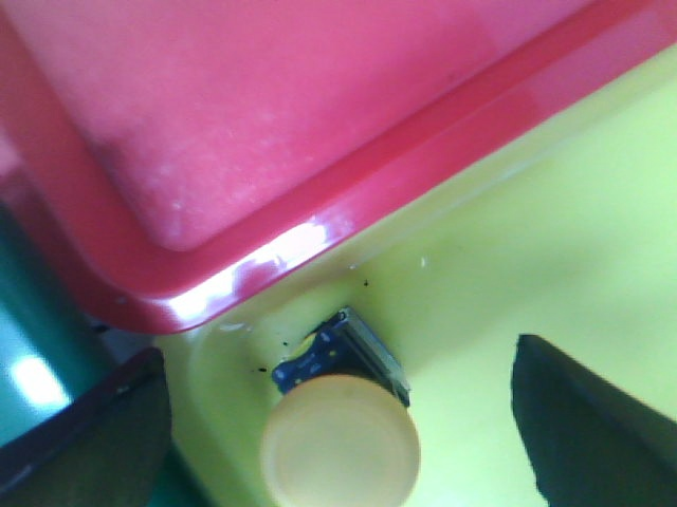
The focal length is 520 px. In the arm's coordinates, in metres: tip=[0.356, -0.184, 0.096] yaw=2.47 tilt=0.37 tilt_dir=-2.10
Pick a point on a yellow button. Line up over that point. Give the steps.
Yellow button: at (341, 437)
Where the gripper would land: (345, 379)
Offset right in the picture ≈ -0.001 m
Offset up in the picture ≈ -0.013 m
Picture right, in the arm's axes = (cos(yaw), sin(yaw)) = (cos(2.47), sin(2.47)) = (-0.783, 0.622)
Picture up, in the arm's axes = (-sin(yaw), cos(yaw)) = (-0.622, -0.783)
Move = offset right * picture right + offset up * picture up = -0.001 * (-0.783, 0.622) + (-0.013) * (-0.622, -0.783) = (0.009, 0.010) m
Target = tip + move = (0.356, -0.184) + (0.009, 0.010) = (0.365, -0.174) m
Length of the move = sqrt(0.009^2 + 0.010^2) = 0.013 m
Lined up before the move (within 0.02 m)? 0.013 < 0.02, so yes
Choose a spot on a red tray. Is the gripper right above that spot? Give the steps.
Red tray: at (266, 117)
Where the gripper would land: (345, 379)
Offset right in the picture ≈ -0.028 m
Offset up in the picture ≈ 0.077 m
Picture right, in the arm's axes = (cos(yaw), sin(yaw)) = (cos(2.47), sin(2.47)) = (-0.783, 0.622)
Picture up, in the arm's axes = (-sin(yaw), cos(yaw)) = (-0.622, -0.783)
Move = offset right * picture right + offset up * picture up = -0.028 * (-0.783, 0.622) + 0.077 * (-0.622, -0.783) = (-0.026, -0.078) m
Target = tip + move = (0.356, -0.184) + (-0.026, -0.078) = (0.330, -0.262) m
Length of the move = sqrt((-0.026)^2 + (-0.078)^2) = 0.082 m
Lined up (within 0.02 m)? 0.082 >= 0.02, so no
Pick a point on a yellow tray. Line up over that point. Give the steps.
Yellow tray: at (550, 265)
Where the gripper would land: (345, 379)
Offset right in the picture ≈ 0.073 m
Offset up in the picture ≈ 0.021 m
Picture right, in the arm's axes = (cos(yaw), sin(yaw)) = (cos(2.47), sin(2.47)) = (-0.783, 0.622)
Picture up, in the arm's axes = (-sin(yaw), cos(yaw)) = (-0.622, -0.783)
Move = offset right * picture right + offset up * picture up = 0.073 * (-0.783, 0.622) + 0.021 * (-0.622, -0.783) = (-0.070, 0.029) m
Target = tip + move = (0.356, -0.184) + (-0.070, 0.029) = (0.286, -0.155) m
Length of the move = sqrt((-0.070)^2 + 0.029^2) = 0.076 m
Lined up before the move (within 0.02 m)? 0.076 >= 0.02, so no
